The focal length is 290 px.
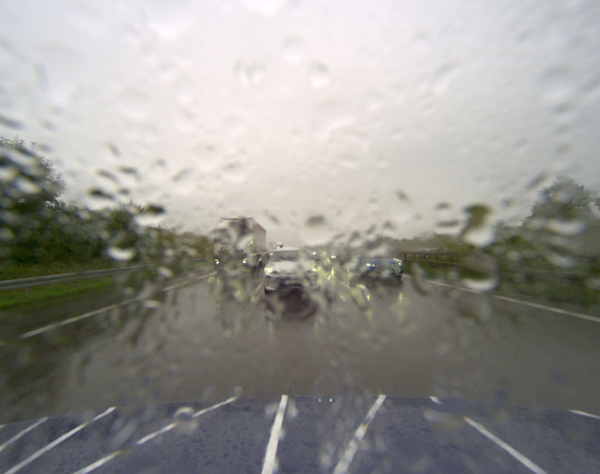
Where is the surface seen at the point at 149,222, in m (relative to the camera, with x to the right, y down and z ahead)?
(-14.00, -1.30, 26.04)

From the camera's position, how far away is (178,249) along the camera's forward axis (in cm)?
3433

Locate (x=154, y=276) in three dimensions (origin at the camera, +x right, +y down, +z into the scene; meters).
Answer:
(-9.53, 2.59, 18.09)

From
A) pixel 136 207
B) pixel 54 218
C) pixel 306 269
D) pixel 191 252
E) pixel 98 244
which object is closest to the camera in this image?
pixel 306 269

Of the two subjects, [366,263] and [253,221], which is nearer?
[366,263]

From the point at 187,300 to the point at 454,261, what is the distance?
36.5ft

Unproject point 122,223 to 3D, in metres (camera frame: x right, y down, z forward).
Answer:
(-14.60, -1.07, 22.84)

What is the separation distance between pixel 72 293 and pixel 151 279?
260 inches

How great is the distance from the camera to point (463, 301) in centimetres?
1211

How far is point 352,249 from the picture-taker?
34205mm

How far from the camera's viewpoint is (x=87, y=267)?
1727 cm

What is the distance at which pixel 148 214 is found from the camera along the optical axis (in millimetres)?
27123

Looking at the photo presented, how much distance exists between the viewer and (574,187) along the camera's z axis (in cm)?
5757

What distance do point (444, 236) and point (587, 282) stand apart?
70494 millimetres

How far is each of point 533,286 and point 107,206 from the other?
1099 inches

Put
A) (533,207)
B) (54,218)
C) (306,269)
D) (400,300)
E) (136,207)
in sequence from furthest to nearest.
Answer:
1. (533,207)
2. (136,207)
3. (54,218)
4. (306,269)
5. (400,300)

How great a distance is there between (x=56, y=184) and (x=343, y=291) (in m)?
17.2

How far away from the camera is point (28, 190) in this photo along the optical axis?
14.5m

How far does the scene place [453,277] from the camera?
12444 mm

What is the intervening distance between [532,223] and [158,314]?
59892 mm

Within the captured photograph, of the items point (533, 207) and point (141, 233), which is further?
point (533, 207)

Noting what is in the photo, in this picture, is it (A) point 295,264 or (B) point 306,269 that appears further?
(A) point 295,264

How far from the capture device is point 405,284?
12148 millimetres
